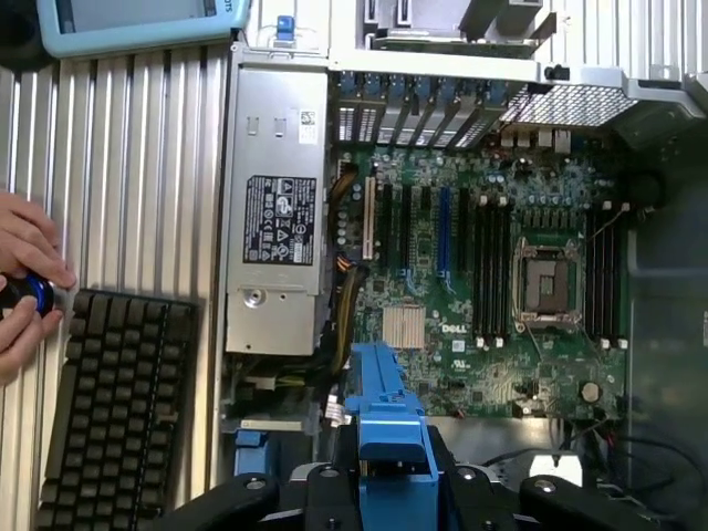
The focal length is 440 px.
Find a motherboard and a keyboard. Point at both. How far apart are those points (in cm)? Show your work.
Motherboard: at (487, 288), depth ≈ 47.0 cm
Keyboard: at (116, 410), depth ≈ 43.8 cm
Gap across the image ≈ 40.4 cm
Depth gap = 47.0 - 43.8 = 3.2 cm
Straight-line distance = sqrt(gap across the image^2 + depth gap^2) = sqrt(40.4^2 + 3.2^2) = 40.5 cm
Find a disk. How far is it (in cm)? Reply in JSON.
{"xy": [387, 415], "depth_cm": 11.8}
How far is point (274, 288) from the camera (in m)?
0.315
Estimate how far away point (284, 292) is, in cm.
31.7
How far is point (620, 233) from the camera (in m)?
0.478
